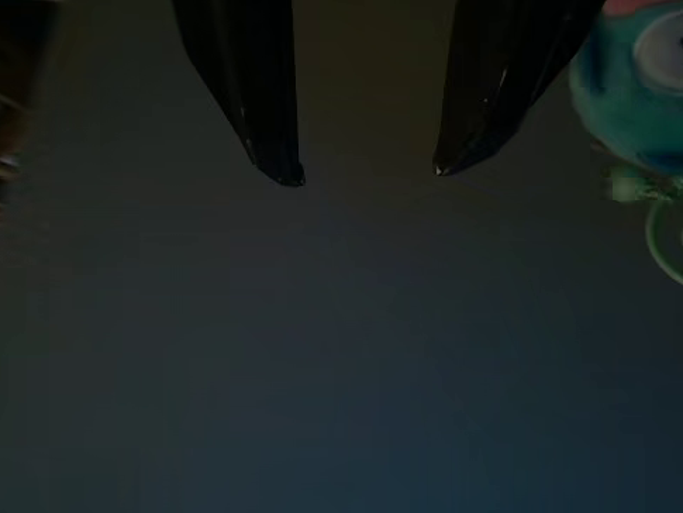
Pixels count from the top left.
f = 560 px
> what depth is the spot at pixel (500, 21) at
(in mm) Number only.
78
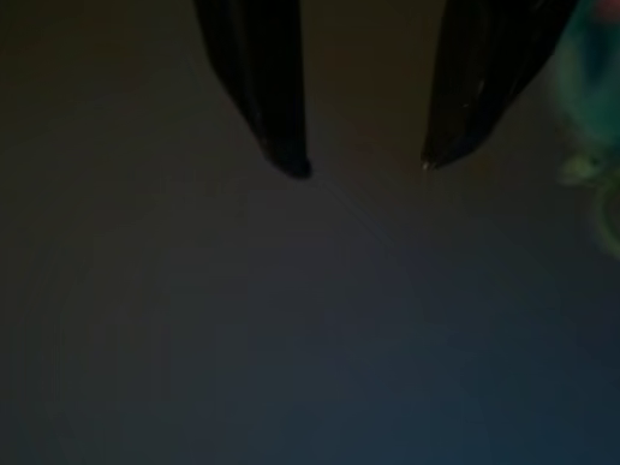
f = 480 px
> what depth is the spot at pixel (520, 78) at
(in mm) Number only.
78
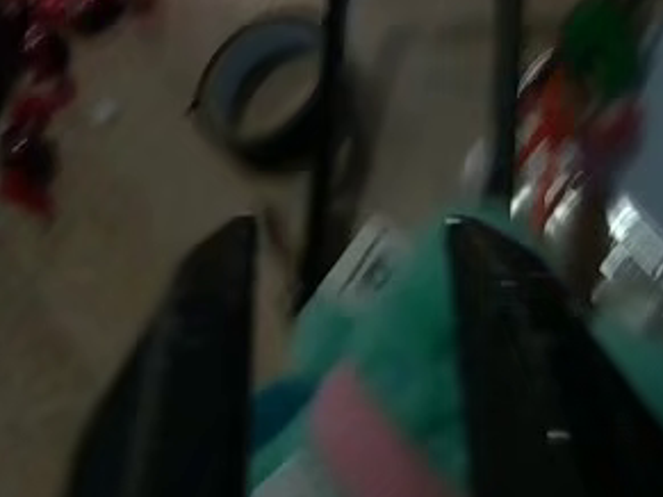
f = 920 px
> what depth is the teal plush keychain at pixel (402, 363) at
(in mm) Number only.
151
